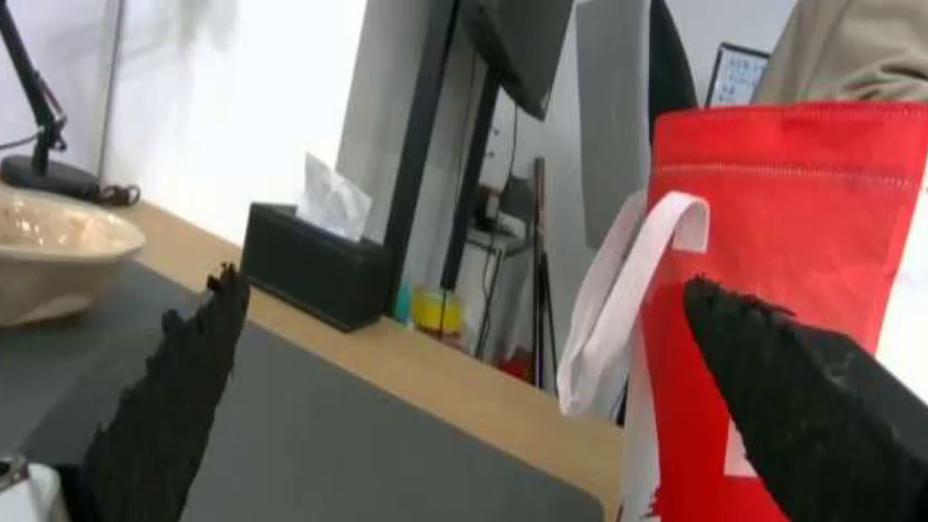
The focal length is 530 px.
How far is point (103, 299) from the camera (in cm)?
60.1
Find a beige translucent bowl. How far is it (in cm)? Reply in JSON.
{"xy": [31, 258], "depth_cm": 48.3}
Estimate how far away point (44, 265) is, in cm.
49.7
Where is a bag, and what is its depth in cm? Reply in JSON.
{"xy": [811, 206], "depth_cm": 23.9}
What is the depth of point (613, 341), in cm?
31.1
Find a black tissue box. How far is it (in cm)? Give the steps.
Position in the image: (335, 277)
Opposite edges: (246, 236), (386, 299)
Span in the image = √((386 - 246)² + (299 - 236)²) = 154 px
Physical span ≈ 23.6 cm
Depth = focal length · physical span / span in the image = 530 · 23.6 / 154 = 81.2 cm
